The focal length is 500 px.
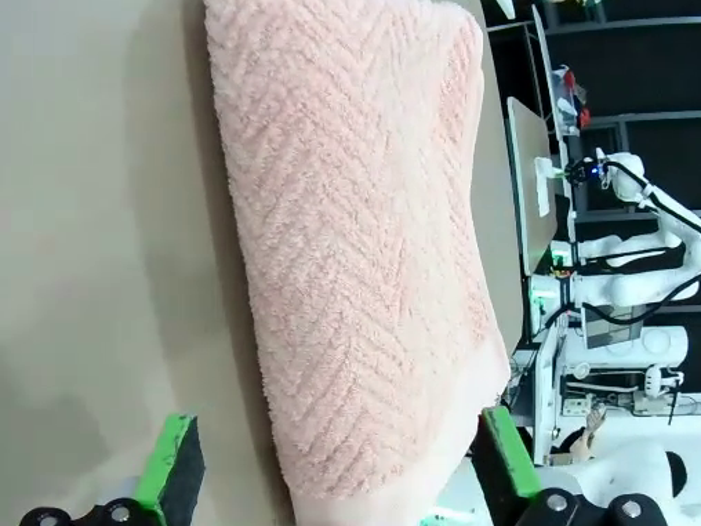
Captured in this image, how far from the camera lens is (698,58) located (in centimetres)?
341.5

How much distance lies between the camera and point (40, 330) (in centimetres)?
12.6

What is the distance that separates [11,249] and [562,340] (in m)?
2.578

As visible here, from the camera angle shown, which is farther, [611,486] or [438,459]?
[611,486]

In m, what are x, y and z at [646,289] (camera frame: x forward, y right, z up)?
(1.543, 1.037, -0.082)

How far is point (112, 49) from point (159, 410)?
12.9 centimetres

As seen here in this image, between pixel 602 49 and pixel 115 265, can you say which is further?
pixel 602 49

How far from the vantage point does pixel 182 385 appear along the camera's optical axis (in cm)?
17.4

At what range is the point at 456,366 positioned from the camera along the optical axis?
0.885 feet

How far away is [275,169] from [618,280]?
172.8cm

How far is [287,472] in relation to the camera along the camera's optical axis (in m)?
0.201

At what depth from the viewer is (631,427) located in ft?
13.042

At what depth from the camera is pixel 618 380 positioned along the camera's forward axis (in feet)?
13.089

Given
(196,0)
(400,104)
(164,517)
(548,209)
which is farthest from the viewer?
(548,209)

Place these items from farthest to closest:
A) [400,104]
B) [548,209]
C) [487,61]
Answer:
[548,209] → [487,61] → [400,104]

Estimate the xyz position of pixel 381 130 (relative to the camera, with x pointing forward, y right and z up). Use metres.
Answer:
(0.200, 0.013, 0.054)

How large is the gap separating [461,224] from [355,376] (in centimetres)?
14.9

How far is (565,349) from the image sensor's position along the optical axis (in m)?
2.483

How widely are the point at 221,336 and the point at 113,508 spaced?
0.345 ft

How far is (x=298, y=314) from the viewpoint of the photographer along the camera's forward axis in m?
0.182

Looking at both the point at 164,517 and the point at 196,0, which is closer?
the point at 164,517

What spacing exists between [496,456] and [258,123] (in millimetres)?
134

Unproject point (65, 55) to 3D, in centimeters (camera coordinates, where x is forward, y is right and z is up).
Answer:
(13.4, -9.1, 6.8)
